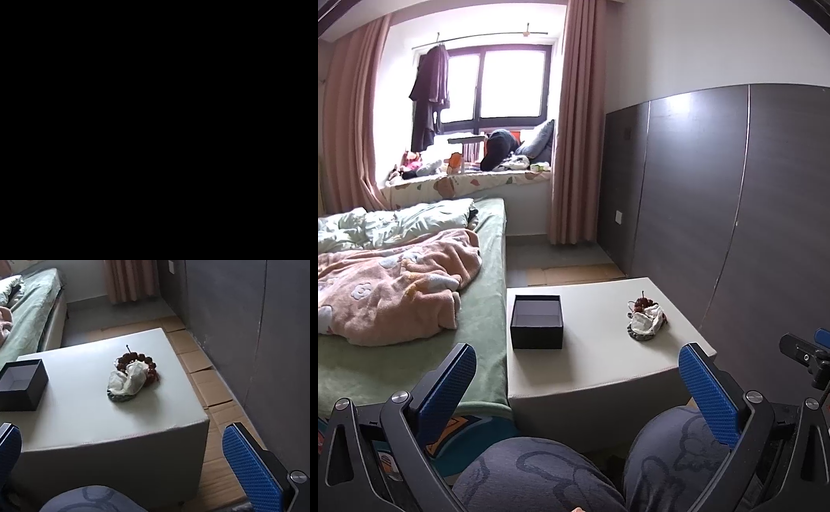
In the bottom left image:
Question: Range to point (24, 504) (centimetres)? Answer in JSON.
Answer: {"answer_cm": 47.6}

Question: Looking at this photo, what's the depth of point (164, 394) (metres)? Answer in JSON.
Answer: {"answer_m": 0.465}

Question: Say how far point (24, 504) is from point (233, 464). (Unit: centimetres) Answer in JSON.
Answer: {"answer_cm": 56.9}

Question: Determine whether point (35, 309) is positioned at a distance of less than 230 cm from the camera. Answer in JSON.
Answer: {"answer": true}

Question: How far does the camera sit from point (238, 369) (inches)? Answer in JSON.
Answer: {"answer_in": 38.1}

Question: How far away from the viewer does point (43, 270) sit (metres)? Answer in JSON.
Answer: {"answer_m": 1.584}

